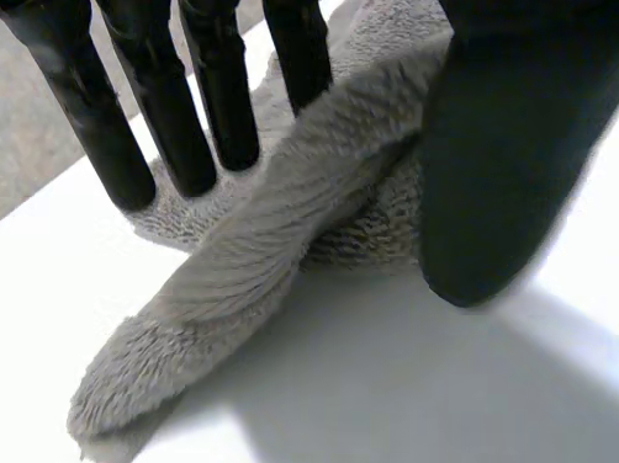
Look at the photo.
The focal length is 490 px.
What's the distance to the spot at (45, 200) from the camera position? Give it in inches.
22.8in
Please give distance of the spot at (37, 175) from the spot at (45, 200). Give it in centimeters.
6.4cm
